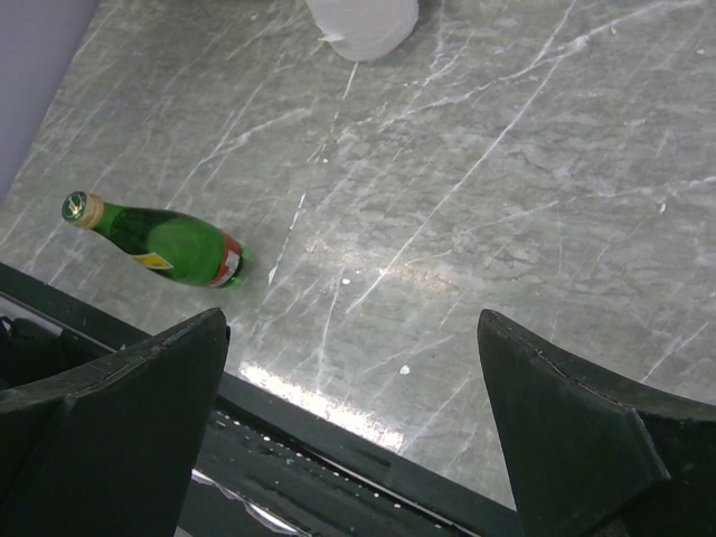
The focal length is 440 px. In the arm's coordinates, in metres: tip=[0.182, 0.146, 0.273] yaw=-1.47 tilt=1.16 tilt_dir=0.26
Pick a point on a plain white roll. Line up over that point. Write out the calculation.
Plain white roll: at (361, 28)
Spot straight below the gripper: (463, 358)
Error right in the image ≈ -0.080 m
Error up in the image ≈ 0.339 m
Image right, in the arm's axes = (cos(yaw), sin(yaw)) = (cos(-1.47), sin(-1.47)) = (0.101, -0.995)
Image up, in the arm's axes = (-sin(yaw), cos(yaw)) = (0.995, 0.101)
Move = error right · image right + error up · image up = -0.080 · (0.101, -0.995) + 0.339 · (0.995, 0.101) = (0.329, 0.114) m
Goal = tip + move = (0.182, 0.146) + (0.329, 0.114) = (0.511, 0.260) m
Length of the move = √(0.329² + 0.114²) = 0.348 m
Lined up before the move (within 0.02 m)? 0.348 ≥ 0.02, so no
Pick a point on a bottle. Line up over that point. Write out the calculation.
Bottle: at (182, 248)
Spot straight below the gripper: (463, 358)
Error right in the image ≈ -0.239 m
Error up in the image ≈ 0.099 m
Image right, in the arm's axes = (cos(yaw), sin(yaw)) = (cos(-1.47), sin(-1.47)) = (0.101, -0.995)
Image up, in the arm's axes = (-sin(yaw), cos(yaw)) = (0.995, 0.101)
Move = error right · image right + error up · image up = -0.239 · (0.101, -0.995) + 0.099 · (0.995, 0.101) = (0.074, 0.248) m
Goal = tip + move = (0.182, 0.146) + (0.074, 0.248) = (0.256, 0.394) m
Length of the move = √(0.074² + 0.248²) = 0.259 m
Lined up before the move (within 0.02 m)? 0.259 ≥ 0.02, so no
